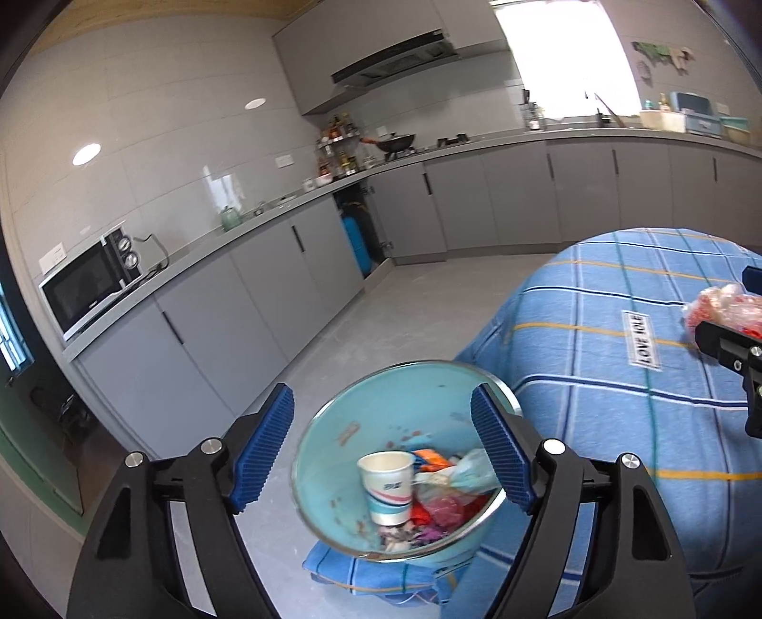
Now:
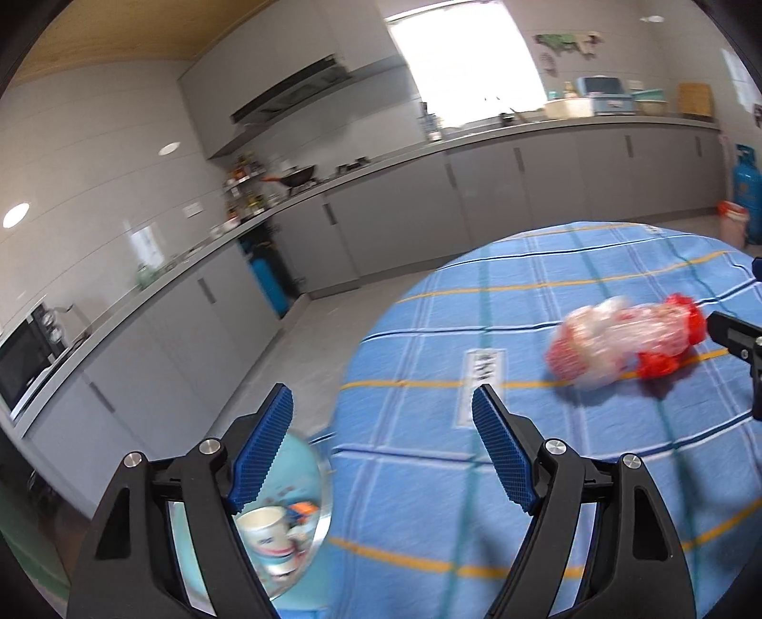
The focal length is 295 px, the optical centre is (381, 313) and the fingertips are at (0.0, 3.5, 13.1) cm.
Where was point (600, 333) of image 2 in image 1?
[725, 307]
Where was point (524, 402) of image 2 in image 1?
[671, 355]
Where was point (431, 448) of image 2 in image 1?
[615, 379]
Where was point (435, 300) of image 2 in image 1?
[583, 268]
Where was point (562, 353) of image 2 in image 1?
[699, 317]
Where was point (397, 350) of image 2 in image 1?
[565, 301]
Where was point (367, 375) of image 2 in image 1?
[541, 318]
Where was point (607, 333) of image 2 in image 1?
[729, 308]
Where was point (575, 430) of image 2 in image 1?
[706, 380]
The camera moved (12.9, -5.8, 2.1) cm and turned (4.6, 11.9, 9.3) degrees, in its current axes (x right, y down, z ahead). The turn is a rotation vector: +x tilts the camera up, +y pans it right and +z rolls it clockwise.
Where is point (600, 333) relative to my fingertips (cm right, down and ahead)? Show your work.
Match in image 1: (725, 307)
Lens distortion: too large to triangulate
Estimated depth: about 16.6 cm
Right of the camera: about 15.5 cm
Down from the camera: about 1.5 cm
Offset = (right, down, depth) - fingertips = (15.5, 1.5, 16.6) - (0.0, 3.5, 13.1) = (15.5, -2.0, 3.5) cm
If I closed now, would that point be between the fingertips? no
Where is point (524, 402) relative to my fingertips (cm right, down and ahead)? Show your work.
Match in image 1: (671, 355)
Lens distortion: too large to triangulate
Estimated depth: about 20.9 cm
Right of the camera: about 11.5 cm
Down from the camera: about 7.2 cm
Offset = (right, down, depth) - fingertips = (11.5, 7.2, 20.9) - (0.0, 3.5, 13.1) = (11.5, 3.7, 7.8) cm
If I closed now, would that point be between the fingertips? no
